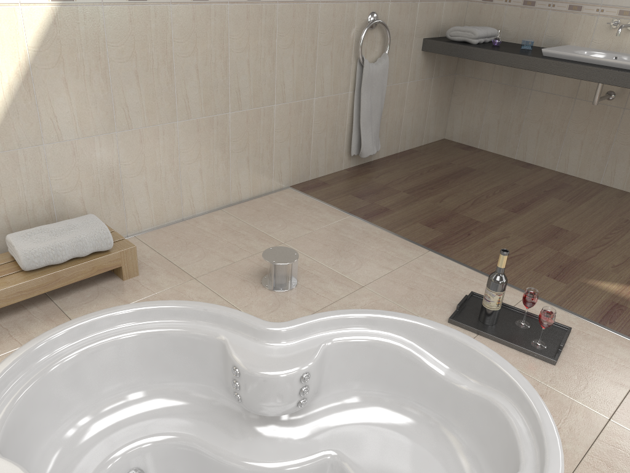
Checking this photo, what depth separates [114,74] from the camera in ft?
7.36

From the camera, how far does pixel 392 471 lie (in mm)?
1948

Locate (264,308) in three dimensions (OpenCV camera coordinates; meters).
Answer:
(-0.20, 0.28, 2.11)

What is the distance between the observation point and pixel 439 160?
3.85 metres

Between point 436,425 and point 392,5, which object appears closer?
point 436,425

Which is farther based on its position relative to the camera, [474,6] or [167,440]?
[474,6]

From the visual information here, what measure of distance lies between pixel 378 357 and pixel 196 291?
0.77 meters

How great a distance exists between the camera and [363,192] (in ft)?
10.6

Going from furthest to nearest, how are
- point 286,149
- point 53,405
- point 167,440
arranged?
point 286,149, point 167,440, point 53,405

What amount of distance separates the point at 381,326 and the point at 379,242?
65 centimetres

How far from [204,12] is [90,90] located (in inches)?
24.8

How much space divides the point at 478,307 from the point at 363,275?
1.63ft

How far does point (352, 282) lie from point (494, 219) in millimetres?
1103

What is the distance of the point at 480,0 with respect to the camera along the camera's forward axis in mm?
3823

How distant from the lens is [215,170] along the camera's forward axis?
2801mm

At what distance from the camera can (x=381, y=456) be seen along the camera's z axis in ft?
6.57

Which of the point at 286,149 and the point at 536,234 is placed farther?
the point at 286,149

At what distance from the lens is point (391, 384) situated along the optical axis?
7.05ft

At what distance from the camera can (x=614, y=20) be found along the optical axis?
3.28 m

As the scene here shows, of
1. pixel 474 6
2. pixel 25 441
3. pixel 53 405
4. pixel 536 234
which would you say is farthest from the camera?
pixel 474 6

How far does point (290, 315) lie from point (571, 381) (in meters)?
1.01

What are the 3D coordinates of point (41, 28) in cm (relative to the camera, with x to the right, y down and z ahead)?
(-100, -76, 199)

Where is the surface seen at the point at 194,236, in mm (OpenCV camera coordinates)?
(-578, -1, 2611)
